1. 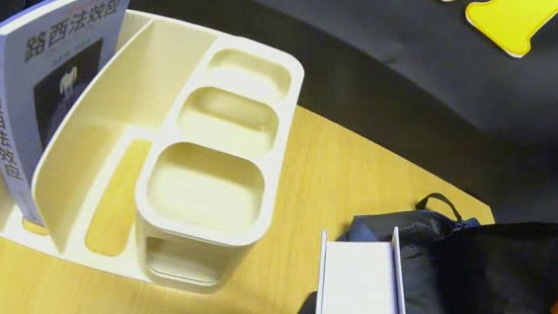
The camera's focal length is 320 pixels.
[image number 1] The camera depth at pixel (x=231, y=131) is 10.9 in.
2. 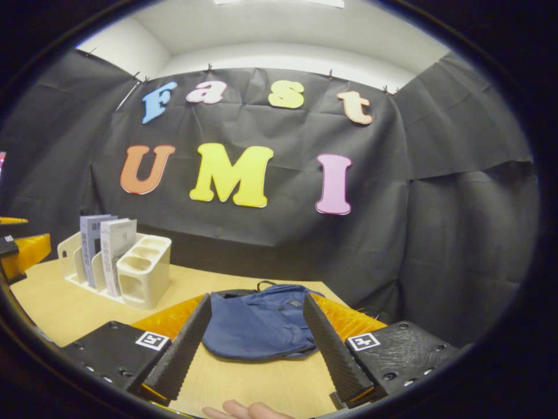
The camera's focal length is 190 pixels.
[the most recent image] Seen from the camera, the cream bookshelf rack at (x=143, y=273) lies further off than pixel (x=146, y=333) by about 10.7 in.
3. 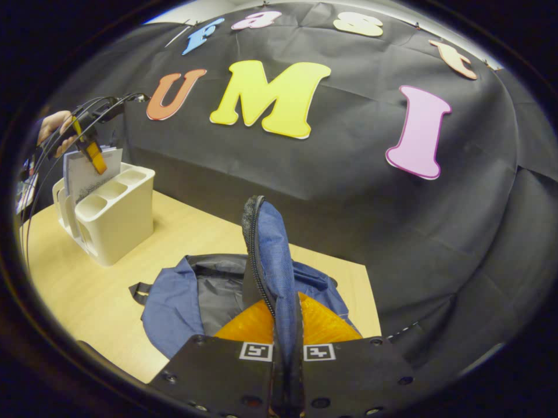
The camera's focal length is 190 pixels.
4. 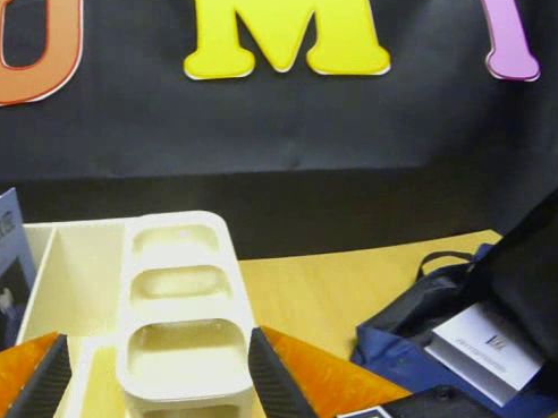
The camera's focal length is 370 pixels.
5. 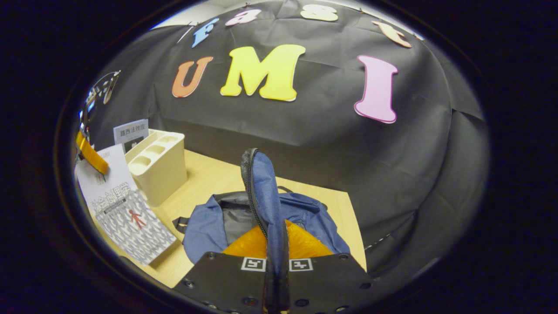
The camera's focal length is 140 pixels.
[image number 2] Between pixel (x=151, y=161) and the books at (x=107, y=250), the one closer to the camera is the books at (x=107, y=250).
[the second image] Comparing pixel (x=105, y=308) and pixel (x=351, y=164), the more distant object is pixel (x=351, y=164).
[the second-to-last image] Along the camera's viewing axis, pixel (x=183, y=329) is 9.5 in out.
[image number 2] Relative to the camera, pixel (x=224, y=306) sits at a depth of 16.2 in.
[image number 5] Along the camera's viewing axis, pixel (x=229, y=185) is 20.3 in out.
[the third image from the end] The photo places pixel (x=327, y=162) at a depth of 19.2 in.
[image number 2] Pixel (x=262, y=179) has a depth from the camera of 32.7 in.
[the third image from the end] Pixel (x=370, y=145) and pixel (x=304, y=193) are 9.3 in apart.
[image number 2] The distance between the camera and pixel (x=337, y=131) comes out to 33.8 in.
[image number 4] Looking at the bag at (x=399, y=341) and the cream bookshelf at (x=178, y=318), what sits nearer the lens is the cream bookshelf.
